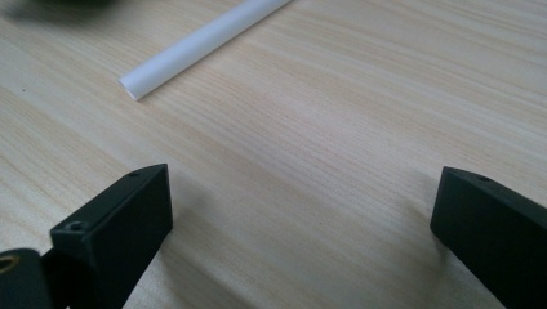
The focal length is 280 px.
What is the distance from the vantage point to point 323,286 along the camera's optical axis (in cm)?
9.0

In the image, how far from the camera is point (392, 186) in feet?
0.345

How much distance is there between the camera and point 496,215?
6.4cm

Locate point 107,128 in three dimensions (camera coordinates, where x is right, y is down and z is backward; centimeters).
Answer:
(-7.0, -1.1, -11.8)

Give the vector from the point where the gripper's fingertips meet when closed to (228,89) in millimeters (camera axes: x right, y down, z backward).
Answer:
(-29, -36, -14)

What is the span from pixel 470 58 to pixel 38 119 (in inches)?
7.87

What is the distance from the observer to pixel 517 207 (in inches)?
2.37

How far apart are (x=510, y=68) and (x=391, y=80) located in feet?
0.190

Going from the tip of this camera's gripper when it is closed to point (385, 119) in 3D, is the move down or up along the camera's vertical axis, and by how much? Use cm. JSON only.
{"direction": "up", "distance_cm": 2.2}

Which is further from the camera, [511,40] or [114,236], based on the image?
[511,40]

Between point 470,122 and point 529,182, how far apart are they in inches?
1.19

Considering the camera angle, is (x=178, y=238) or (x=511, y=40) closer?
(x=178, y=238)

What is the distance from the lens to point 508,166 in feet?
0.356

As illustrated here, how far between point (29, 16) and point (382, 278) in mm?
211

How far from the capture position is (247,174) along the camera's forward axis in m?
0.108

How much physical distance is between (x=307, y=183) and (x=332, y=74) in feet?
0.184

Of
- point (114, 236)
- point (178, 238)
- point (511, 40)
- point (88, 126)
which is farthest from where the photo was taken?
point (511, 40)

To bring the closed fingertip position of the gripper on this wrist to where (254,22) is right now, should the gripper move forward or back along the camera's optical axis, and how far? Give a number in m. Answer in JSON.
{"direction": "forward", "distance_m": 0.031}

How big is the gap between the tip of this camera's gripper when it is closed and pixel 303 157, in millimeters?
6

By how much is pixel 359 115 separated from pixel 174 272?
0.093 m

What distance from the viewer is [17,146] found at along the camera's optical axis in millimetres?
114

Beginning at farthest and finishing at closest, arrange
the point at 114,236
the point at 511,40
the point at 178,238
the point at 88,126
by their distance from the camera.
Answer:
the point at 511,40 → the point at 88,126 → the point at 178,238 → the point at 114,236

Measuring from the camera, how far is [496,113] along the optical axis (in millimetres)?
120

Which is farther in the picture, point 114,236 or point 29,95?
point 29,95

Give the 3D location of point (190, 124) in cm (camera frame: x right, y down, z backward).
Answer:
(-3.5, -1.3, -11.8)

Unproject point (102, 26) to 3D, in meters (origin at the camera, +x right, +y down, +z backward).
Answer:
(-0.090, -0.067, -0.146)

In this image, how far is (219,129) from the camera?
117mm
